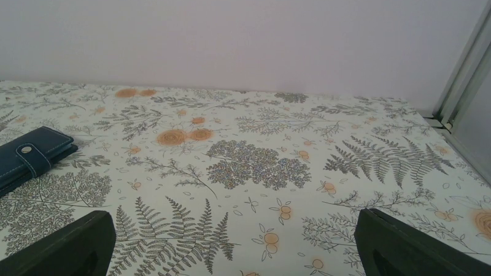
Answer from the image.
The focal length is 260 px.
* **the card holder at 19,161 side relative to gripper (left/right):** left
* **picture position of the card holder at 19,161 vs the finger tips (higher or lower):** higher
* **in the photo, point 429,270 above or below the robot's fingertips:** below
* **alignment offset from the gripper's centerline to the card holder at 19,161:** 24.5 cm to the left, 8.5 cm down
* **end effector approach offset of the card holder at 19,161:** 17.2 cm
